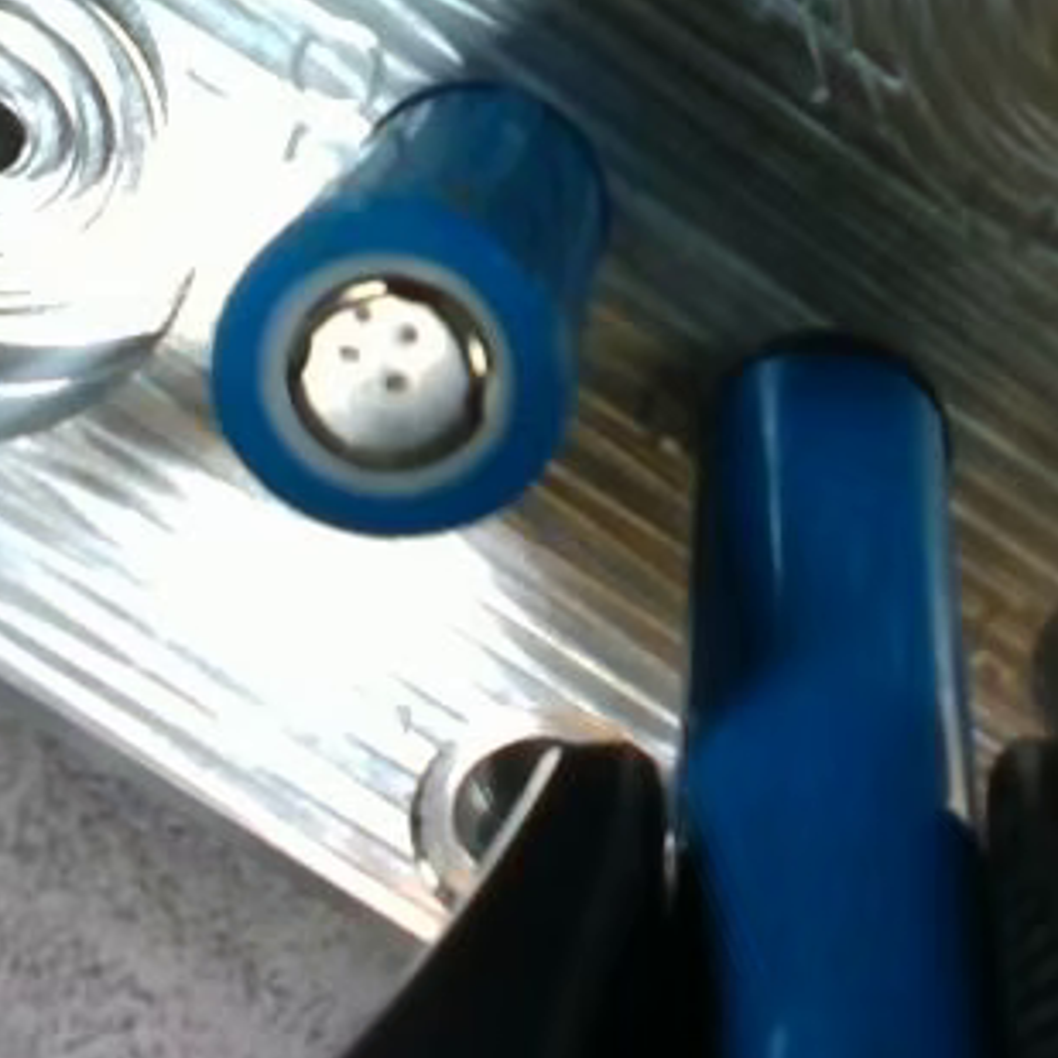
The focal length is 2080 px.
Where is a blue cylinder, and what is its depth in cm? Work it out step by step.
Position in the image: (402, 333)
Edges: (313, 206), (560, 439)
Apparent size = sqrt((560 - 313)^2 + (439 - 206)^2) = 340 px
Physical size: about 1.7 cm
Depth = focal length * physical size / apparent size = 2080 * 1.7 / 340 = 10.4 cm
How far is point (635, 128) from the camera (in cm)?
15.0
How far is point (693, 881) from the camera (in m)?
0.11
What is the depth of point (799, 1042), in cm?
9.4
